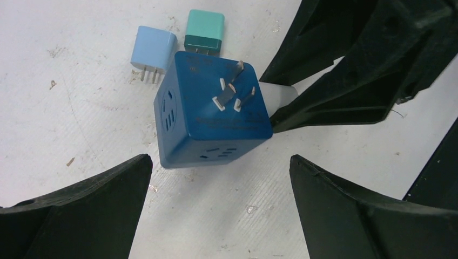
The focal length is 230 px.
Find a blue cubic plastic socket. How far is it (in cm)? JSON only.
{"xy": [207, 136], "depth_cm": 12.5}
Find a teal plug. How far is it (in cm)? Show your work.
Location: (206, 21)
Endpoints: (186, 29), (222, 35)
Size in the image = sqrt((222 - 186)^2 + (35 - 29)^2) = 36 px
True size ≈ 4.0 cm
Distance = focal length * true size / size in the image = 230 * 4.0 / 36 = 25.6 cm
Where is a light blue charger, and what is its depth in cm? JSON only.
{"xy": [155, 47], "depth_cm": 25.1}
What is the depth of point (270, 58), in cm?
28.6
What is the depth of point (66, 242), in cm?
7.3
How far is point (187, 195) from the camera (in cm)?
27.2
